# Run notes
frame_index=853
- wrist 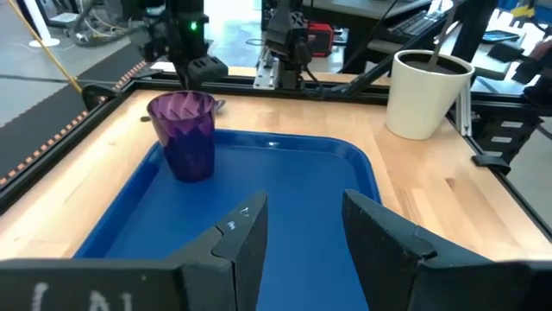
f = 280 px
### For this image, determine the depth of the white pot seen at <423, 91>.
469 millimetres

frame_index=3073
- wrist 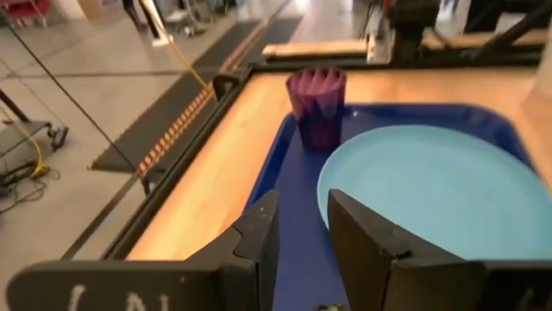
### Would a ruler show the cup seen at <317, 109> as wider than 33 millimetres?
yes

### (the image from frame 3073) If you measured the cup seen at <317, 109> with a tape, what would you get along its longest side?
126 millimetres

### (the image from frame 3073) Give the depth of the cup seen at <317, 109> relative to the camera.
396 millimetres

